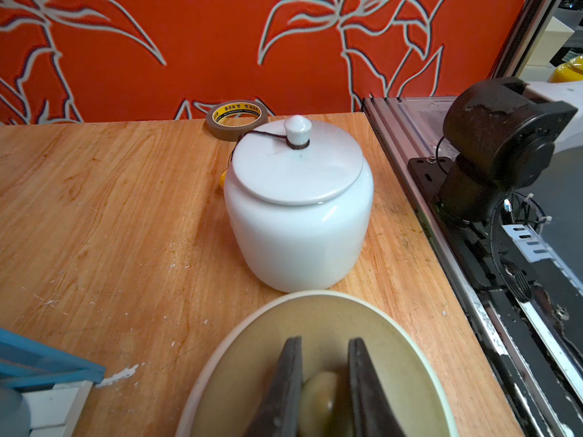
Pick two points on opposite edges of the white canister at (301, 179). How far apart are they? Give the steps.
True size ≈ 14.1 cm
Edges: (274, 287), (317, 121)
Size in the image = √((317 − 274)² + (287 − 121)²) = 171 px
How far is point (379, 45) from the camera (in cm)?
46.3
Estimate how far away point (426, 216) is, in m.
0.310
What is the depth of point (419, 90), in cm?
53.1
